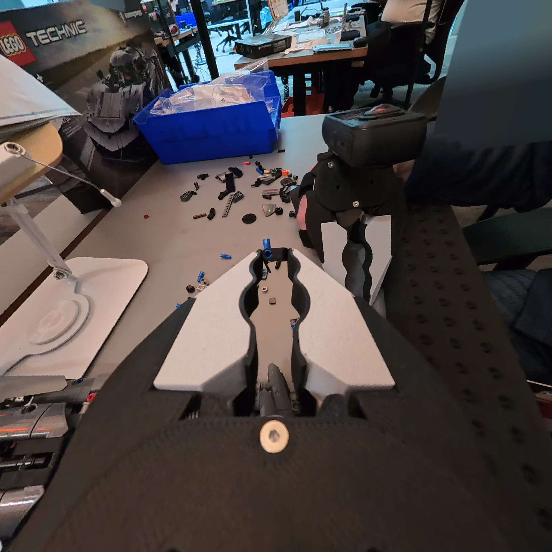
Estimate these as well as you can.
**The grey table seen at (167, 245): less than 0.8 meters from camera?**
yep

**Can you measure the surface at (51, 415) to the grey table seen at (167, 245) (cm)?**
26 centimeters

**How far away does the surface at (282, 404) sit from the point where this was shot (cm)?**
19 centimeters

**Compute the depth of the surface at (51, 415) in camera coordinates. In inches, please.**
7 inches

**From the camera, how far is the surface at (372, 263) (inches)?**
9 inches

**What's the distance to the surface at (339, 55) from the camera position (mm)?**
1229 millimeters

